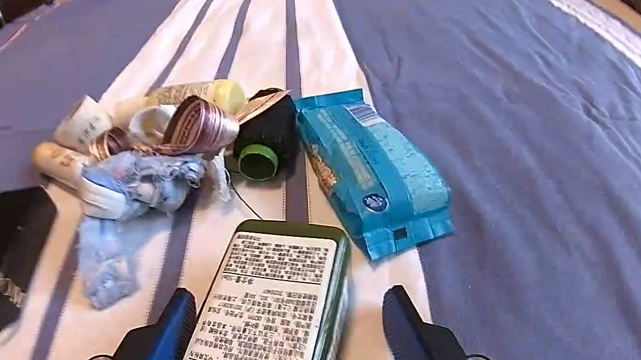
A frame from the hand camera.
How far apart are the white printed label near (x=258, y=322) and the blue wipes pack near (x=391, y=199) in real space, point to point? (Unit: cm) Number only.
6.8
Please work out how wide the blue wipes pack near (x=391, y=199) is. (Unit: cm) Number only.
4.3
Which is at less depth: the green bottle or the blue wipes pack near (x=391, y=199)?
green bottle
